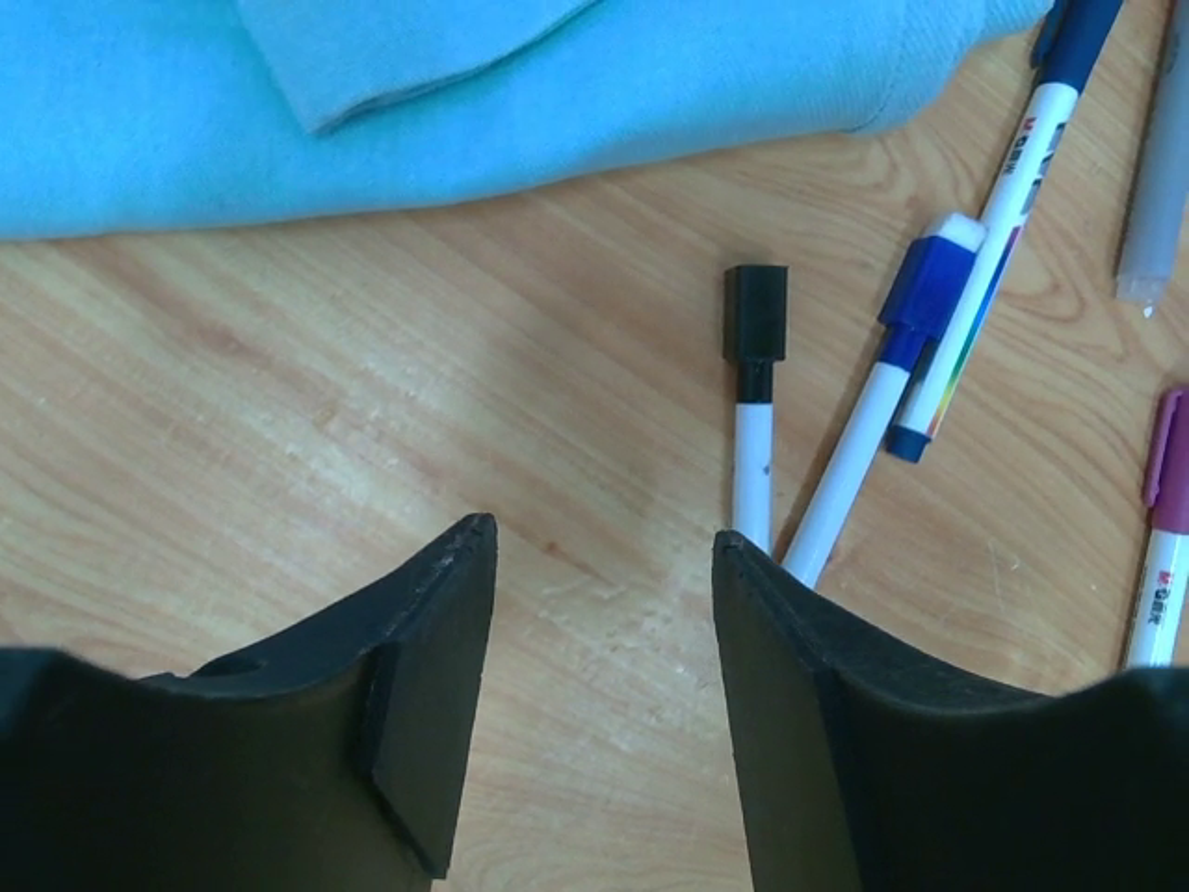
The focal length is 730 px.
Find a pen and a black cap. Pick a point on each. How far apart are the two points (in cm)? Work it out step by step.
Pen: at (1074, 28), depth ≈ 17.7 cm
Black cap: at (757, 288), depth ≈ 17.3 cm
Gap across the image ≈ 10.3 cm
Depth gap = 17.7 - 17.3 = 0.4 cm
Straight-line distance = sqrt(gap across the image^2 + depth gap^2) = sqrt(10.3^2 + 0.4^2) = 10.3 cm
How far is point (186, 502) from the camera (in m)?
0.17
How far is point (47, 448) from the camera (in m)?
0.17
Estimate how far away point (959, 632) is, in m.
0.20
